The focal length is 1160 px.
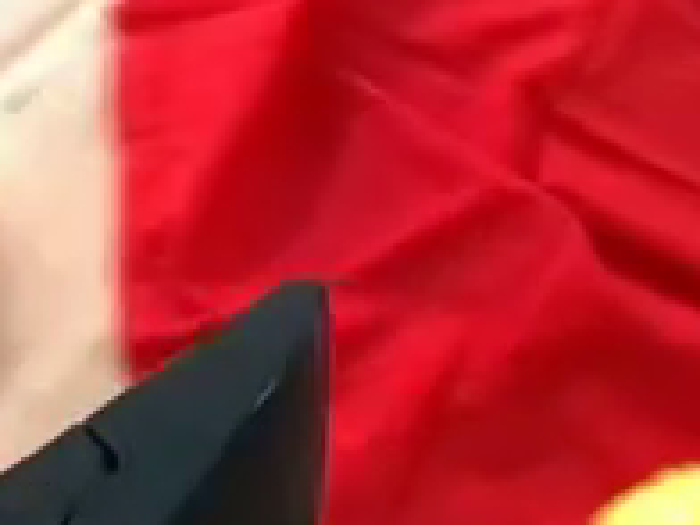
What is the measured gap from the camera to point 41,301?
1.232ft

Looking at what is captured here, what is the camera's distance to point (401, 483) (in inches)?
14.38

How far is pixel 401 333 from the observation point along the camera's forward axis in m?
0.383

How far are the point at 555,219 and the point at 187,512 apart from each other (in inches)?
13.23

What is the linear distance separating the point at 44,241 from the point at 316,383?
0.991 ft

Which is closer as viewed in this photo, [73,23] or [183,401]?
[183,401]

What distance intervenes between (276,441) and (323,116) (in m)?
0.327

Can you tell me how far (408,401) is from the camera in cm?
37.4

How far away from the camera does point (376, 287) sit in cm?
38.8

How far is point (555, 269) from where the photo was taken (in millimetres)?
383

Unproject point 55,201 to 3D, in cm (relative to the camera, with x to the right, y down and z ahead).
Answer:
(-9.6, -2.1, 39.0)

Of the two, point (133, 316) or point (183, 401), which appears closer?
point (183, 401)

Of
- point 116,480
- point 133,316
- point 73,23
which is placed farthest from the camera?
point 73,23

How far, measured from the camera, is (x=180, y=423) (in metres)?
0.078

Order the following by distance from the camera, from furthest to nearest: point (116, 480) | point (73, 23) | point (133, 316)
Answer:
1. point (73, 23)
2. point (133, 316)
3. point (116, 480)

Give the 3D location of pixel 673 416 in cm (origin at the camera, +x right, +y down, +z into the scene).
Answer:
(10.8, 5.1, 38.4)

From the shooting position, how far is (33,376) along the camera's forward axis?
36.6 centimetres

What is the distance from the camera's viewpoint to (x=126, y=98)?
40.0 centimetres

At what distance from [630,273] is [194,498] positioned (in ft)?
1.154

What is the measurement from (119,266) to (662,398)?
0.600 feet

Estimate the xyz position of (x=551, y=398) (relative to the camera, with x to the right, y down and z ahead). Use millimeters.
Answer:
(66, 44, 378)

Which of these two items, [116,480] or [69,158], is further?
[69,158]

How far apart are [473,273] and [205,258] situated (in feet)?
0.290
